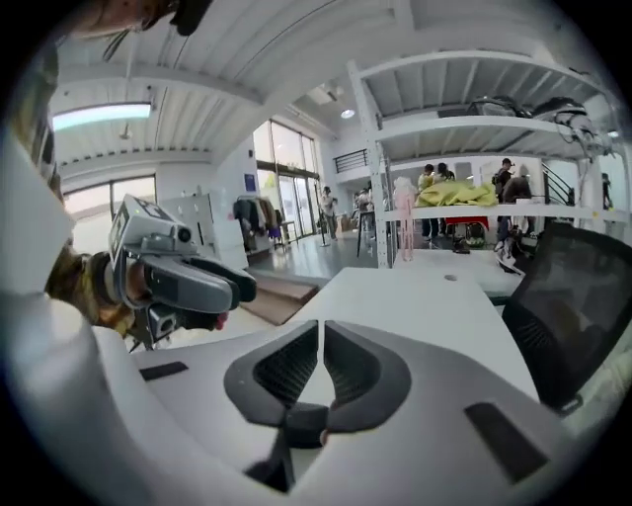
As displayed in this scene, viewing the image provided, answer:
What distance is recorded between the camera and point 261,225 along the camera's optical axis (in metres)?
3.400

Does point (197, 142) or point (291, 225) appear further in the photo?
point (291, 225)

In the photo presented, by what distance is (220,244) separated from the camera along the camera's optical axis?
2.554m

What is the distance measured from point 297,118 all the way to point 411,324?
686.7 centimetres

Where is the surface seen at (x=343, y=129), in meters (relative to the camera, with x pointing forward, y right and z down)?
(6.143, 1.153, -5.843)

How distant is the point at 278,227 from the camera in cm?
414.1

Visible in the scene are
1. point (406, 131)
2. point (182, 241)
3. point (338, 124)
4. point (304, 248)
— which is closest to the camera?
point (182, 241)

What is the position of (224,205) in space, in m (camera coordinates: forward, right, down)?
(2.868, -2.094, -0.947)

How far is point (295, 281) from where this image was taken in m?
2.220

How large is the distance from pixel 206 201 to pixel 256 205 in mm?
1157

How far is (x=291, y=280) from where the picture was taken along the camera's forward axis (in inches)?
88.99

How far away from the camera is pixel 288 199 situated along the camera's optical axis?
17.102 ft

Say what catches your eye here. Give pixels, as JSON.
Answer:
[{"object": "black office chair", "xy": [582, 316]}]

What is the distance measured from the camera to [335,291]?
1.974 ft

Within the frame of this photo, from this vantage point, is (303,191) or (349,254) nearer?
(349,254)

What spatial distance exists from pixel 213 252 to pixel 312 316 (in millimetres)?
2934

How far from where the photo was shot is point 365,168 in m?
6.364

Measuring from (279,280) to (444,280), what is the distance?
2.257 meters
